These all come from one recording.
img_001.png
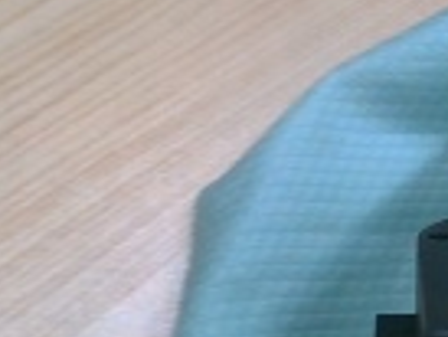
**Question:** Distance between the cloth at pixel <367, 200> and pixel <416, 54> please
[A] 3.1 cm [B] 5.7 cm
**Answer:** A

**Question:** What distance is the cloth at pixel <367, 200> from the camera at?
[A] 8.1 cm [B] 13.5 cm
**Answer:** B

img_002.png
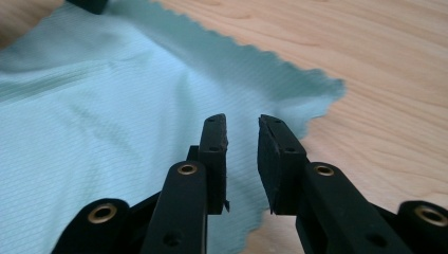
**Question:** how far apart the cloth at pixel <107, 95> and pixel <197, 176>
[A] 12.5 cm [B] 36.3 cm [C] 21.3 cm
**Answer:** A

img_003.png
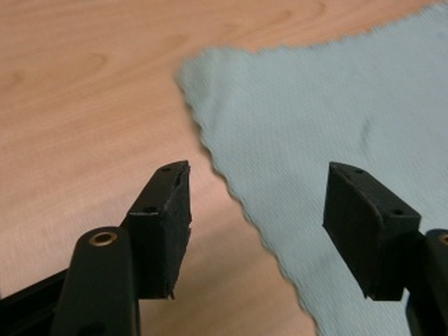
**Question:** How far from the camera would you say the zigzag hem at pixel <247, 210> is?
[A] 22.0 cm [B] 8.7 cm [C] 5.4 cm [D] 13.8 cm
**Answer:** D

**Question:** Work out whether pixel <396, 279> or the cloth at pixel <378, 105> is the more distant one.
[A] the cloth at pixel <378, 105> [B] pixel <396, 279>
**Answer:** A

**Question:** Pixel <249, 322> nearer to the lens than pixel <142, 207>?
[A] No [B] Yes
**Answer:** A

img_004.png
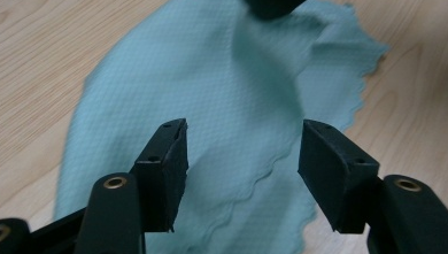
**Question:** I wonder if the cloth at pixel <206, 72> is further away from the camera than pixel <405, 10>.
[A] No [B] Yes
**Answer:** A

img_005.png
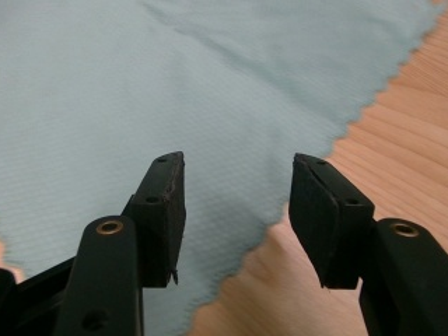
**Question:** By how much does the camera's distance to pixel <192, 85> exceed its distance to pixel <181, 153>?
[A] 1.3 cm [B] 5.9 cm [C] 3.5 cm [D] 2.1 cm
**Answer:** B

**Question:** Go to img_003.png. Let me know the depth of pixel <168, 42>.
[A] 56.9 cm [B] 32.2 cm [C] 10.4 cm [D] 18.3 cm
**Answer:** D

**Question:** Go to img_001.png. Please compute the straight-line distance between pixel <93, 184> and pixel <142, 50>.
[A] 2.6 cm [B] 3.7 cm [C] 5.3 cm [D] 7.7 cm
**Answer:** B

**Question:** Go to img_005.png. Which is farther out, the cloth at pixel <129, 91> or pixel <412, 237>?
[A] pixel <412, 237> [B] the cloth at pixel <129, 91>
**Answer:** B

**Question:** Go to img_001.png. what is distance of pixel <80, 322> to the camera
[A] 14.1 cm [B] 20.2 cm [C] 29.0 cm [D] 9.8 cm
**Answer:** A

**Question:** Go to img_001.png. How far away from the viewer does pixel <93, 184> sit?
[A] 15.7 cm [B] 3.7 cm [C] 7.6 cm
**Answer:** A

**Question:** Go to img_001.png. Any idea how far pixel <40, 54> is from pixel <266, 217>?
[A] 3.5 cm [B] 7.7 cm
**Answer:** B

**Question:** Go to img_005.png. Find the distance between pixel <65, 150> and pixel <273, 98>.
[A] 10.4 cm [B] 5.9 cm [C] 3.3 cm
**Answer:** A

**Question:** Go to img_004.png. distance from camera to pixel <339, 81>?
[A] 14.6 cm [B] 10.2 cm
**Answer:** A

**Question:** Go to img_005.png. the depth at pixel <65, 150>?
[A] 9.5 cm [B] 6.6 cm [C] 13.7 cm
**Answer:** C

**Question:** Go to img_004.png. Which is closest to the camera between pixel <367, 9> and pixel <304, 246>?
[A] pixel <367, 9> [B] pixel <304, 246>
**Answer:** B

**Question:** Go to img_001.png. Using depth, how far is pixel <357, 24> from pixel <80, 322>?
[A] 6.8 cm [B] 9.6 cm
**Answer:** B

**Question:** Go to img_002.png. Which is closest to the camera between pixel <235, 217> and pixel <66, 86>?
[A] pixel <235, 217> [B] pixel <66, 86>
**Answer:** A

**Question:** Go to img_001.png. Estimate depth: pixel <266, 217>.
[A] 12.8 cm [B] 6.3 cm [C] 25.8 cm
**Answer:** A

